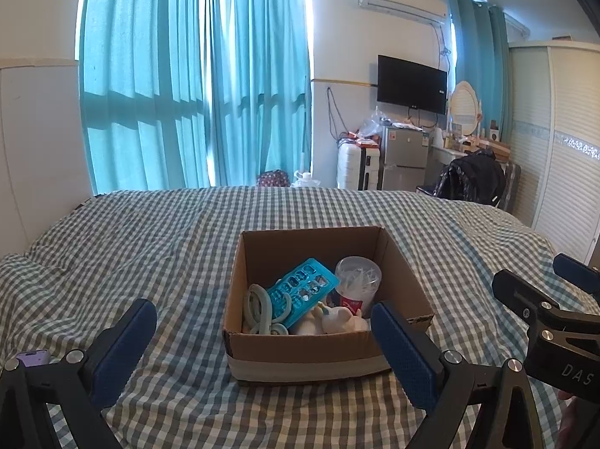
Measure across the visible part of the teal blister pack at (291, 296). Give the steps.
True size ≈ 8.9 cm
Edge pixels: (272, 313), (325, 267)
Size in pixels = sqrt((325 - 272)^2 + (313 - 267)^2) = 70 px
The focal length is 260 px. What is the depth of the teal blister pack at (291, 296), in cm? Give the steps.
Depth = focal length * true size / size in pixels = 260 * 8.9 / 70 = 33.1 cm
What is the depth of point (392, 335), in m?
0.09
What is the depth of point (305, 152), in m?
2.32
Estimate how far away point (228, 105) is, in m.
2.17
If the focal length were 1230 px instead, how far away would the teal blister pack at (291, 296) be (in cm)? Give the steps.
Depth = focal length * true size / size in pixels = 1230 * 8.9 / 70 = 156.4 cm
